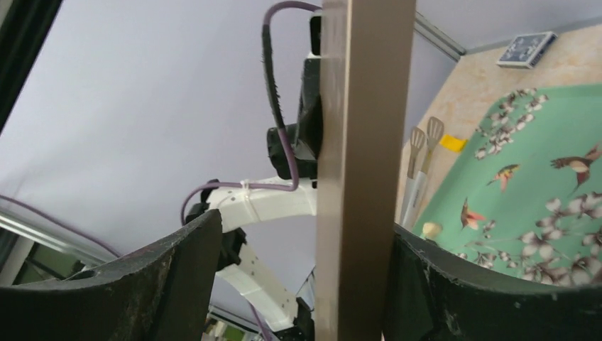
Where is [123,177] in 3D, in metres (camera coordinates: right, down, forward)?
(-0.486, 0.013, 0.832)

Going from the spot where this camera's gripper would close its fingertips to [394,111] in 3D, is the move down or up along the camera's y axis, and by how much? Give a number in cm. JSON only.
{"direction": "up", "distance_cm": 3.7}

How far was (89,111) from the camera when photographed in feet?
2.566

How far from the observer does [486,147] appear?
0.558 m

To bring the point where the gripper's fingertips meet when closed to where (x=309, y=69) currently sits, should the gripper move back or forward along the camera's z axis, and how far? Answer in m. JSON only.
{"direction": "forward", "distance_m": 0.154}

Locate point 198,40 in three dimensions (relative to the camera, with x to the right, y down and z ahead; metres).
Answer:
(-0.261, -0.336, 0.773)

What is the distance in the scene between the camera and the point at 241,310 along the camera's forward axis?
0.956 m

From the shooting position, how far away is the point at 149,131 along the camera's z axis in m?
0.812

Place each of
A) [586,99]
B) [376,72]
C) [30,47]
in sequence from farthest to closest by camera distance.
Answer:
[30,47]
[586,99]
[376,72]

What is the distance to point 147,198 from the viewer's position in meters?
0.853

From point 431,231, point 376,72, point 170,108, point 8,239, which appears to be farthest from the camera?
point 8,239

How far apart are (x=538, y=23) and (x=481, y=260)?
18.78 inches

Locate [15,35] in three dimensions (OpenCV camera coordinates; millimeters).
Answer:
(-1832, -882, 1953)

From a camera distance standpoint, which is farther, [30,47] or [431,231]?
[30,47]

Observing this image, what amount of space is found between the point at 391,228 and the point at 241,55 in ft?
2.604

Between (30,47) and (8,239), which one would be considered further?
(8,239)

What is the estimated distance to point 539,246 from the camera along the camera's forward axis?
385mm

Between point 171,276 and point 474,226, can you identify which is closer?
point 171,276

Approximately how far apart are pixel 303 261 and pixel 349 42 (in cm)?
93.6

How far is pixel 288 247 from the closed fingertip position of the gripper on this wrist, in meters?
0.821

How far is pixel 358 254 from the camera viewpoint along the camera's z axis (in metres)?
0.093

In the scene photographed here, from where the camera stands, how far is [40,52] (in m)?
0.739

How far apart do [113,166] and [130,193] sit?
86 millimetres

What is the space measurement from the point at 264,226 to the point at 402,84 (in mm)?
868

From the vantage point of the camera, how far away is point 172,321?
87 mm

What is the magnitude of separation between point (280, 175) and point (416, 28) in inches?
25.77

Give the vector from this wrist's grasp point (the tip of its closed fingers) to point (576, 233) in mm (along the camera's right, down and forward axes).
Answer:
(328, 51, 207)
